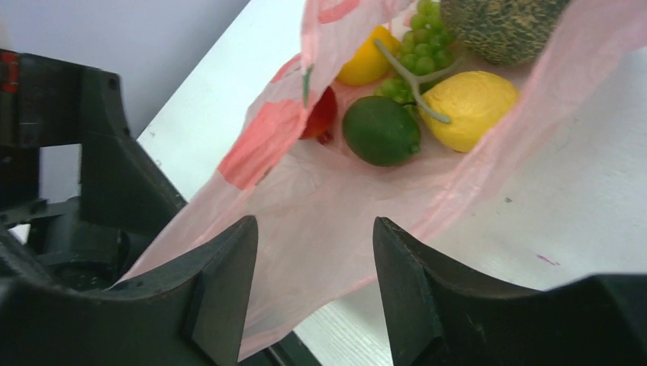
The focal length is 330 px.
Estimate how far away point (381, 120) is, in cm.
30.8
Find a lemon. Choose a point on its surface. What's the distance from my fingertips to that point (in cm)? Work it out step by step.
Where the fingertips would meet: pixel (314, 223), depth ≈ 14.9 cm
Lemon: pixel (470, 107), depth ≈ 26.7 cm
Ahead = object depth − fingertip depth = 26.7 − 14.9 = 11.8 cm
Right of the fingertips ≈ 12.4 cm
Down from the fingertips ≈ -7.9 cm
Distance = √(ahead² + right² + down²) = √(11.8² + 12.4² + (-7.9)²) = 18.9 cm
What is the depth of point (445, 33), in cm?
34.1
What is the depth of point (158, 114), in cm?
57.9
